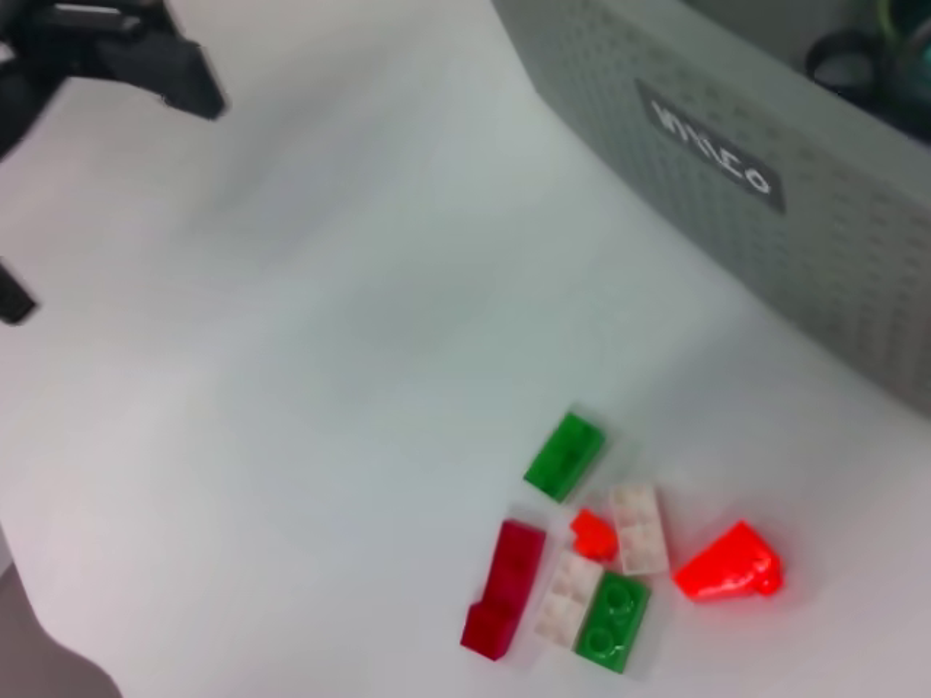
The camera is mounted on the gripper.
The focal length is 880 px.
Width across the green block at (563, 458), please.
Roughly 1.8 cm
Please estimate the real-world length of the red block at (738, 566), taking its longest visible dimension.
Roughly 2.9 cm
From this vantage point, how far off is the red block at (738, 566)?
Roughly 29.3 cm
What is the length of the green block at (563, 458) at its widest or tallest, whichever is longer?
Roughly 3.0 cm
